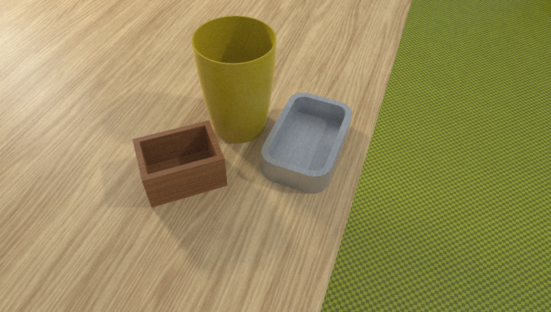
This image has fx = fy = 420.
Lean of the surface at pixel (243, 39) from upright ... 3°
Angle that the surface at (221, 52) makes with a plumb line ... 4°
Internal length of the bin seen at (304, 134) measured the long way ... 10.2 cm
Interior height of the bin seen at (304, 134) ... 2.2 cm
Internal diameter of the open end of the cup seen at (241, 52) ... 7.9 cm
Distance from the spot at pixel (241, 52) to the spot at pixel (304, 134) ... 11.4 cm
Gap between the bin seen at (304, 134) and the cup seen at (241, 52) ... 1.4 cm
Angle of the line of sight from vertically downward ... 41°
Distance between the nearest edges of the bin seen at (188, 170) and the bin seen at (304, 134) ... 3.9 cm
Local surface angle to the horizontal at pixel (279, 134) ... 85°
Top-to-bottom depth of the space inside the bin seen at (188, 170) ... 3.7 cm
